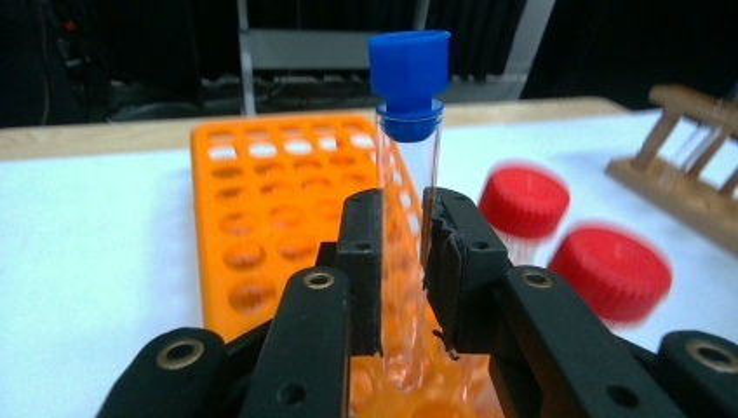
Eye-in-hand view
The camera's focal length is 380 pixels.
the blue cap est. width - 1.3 cm
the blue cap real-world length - 1.8 cm
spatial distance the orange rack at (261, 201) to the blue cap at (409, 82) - 14.5 cm
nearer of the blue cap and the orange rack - the blue cap
